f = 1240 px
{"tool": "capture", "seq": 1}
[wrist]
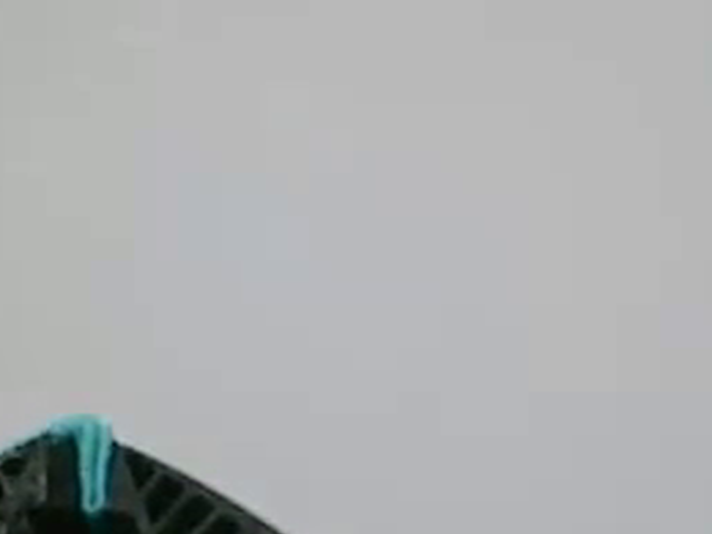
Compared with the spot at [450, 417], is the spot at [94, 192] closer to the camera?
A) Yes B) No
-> B)
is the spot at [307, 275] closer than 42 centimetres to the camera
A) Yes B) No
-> B)
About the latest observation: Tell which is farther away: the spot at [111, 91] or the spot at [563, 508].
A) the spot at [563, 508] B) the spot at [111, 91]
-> B)
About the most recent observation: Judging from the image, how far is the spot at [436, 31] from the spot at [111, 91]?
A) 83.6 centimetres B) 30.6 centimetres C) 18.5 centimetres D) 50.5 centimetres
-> C)
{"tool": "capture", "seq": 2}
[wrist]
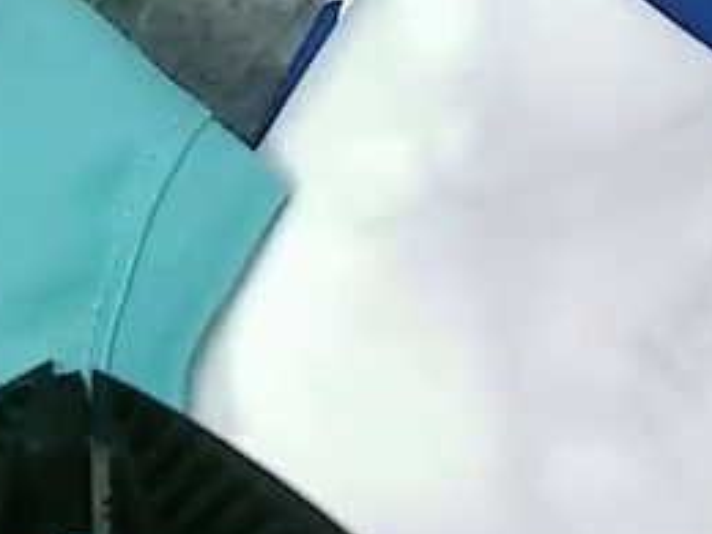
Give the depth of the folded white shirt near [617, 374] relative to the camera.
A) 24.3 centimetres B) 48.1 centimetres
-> A)
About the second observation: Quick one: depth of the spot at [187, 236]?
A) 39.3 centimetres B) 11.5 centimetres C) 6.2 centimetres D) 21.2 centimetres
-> D)
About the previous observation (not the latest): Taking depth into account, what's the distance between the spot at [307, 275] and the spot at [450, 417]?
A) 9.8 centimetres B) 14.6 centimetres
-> A)
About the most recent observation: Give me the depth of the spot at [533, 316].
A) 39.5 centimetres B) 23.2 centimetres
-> B)
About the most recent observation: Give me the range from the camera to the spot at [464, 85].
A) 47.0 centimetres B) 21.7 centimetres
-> B)
